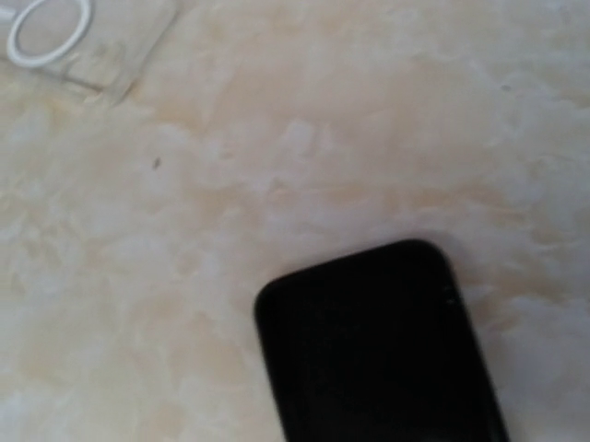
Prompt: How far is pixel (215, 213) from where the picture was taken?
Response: Roughly 19.6 centimetres.

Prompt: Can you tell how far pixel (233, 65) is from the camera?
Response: 21.5 centimetres.

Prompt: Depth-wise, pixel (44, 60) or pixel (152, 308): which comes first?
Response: It's pixel (152, 308).

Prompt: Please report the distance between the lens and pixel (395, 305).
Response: Depth: 16.9 centimetres.

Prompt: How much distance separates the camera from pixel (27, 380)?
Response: Somewhere near 18.4 centimetres.

